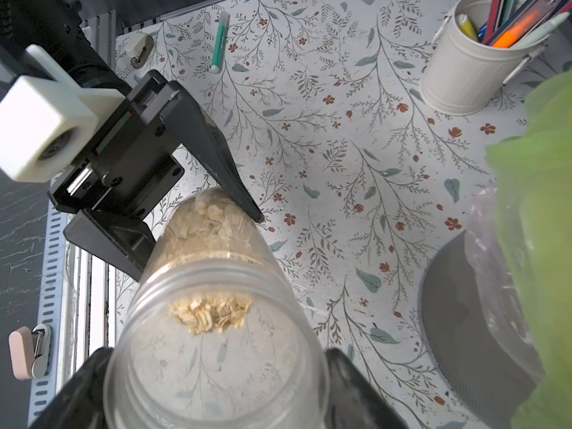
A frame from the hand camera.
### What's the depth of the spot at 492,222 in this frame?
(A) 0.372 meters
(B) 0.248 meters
B

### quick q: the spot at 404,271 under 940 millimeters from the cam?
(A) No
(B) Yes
B

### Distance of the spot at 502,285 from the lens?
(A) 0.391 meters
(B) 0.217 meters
B

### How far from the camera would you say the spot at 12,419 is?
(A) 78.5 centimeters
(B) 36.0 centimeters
B

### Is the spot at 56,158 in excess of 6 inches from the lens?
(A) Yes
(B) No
B

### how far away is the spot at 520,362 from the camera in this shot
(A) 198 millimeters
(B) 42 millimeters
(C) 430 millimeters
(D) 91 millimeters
A

